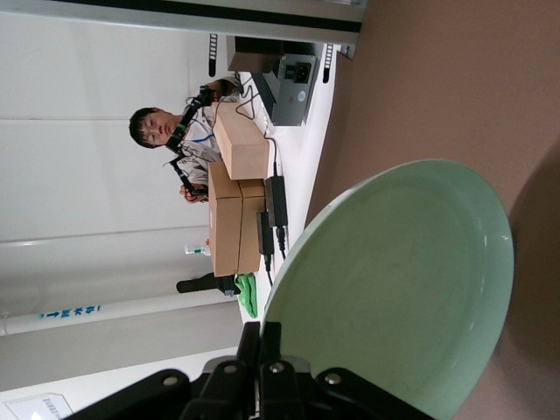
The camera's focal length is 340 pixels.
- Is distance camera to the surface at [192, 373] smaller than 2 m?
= No.
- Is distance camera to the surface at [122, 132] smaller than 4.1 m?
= Yes.
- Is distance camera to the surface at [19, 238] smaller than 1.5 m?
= No.
